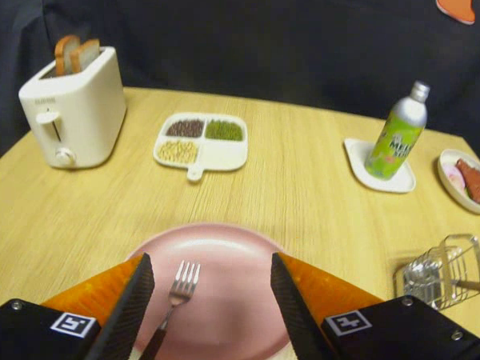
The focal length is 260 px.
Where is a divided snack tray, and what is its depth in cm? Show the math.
Position in the image: (222, 155)
Edges: (155, 144), (247, 150)
Size in the image = sqrt((247 - 155)**2 + (150 - 144)**2) = 92 px
Physical size ~ 16.4 cm
Depth = focal length * physical size / size in the image = 260 * 16.4 / 92 = 46.3 cm
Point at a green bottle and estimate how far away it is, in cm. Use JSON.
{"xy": [407, 119], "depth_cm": 31.1}
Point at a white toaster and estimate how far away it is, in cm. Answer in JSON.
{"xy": [73, 103], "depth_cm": 32.0}
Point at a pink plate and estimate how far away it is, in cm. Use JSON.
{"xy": [226, 327], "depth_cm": 21.6}
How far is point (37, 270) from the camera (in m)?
0.252
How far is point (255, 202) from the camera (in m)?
0.375
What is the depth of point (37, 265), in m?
0.259
